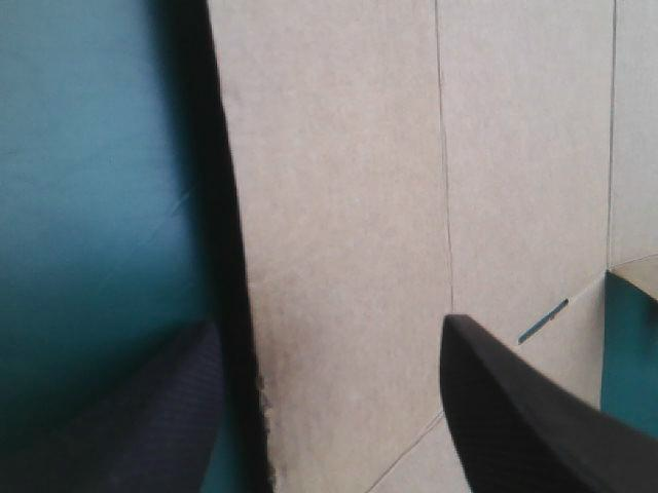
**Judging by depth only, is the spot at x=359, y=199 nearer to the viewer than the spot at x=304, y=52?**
No

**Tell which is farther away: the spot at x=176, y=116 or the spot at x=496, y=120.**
The spot at x=496, y=120, it's more distant.

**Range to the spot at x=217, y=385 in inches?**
It's 4.5 in away.

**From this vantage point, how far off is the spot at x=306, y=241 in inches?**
5.4 in, roughly.

